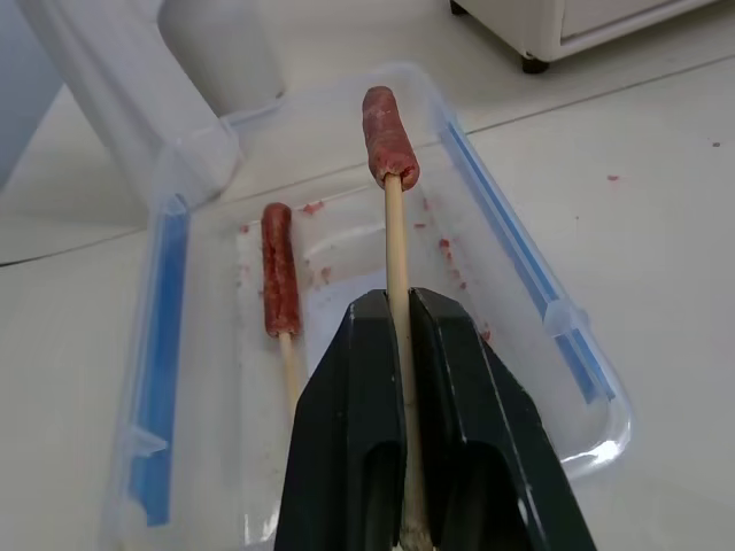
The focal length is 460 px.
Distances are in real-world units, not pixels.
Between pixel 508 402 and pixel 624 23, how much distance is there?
0.291 meters

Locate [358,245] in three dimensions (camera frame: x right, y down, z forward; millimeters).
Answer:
(-4, -18, 246)

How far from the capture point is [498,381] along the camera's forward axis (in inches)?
2.57

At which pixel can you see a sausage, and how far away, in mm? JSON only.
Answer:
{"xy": [391, 138], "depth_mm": 132}

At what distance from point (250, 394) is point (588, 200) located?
18.8cm

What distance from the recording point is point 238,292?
0.246m

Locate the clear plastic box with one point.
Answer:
[551,310]

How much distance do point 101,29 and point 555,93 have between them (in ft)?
0.868

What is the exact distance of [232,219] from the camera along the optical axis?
0.943ft

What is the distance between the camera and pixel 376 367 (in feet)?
0.221

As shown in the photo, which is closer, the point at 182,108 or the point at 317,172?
the point at 182,108

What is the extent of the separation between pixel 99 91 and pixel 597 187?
28.4 centimetres

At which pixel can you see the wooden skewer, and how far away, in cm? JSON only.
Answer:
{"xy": [397, 247], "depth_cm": 10.4}

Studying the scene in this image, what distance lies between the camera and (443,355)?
68mm

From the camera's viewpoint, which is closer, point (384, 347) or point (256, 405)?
point (384, 347)

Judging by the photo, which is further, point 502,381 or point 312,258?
point 312,258

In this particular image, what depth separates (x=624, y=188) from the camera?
0.224m

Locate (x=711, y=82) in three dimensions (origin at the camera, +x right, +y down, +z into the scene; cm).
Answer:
(20.3, -11.5, 25.8)

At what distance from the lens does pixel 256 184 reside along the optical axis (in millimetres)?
300

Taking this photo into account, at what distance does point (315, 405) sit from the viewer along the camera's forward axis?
6.5 centimetres
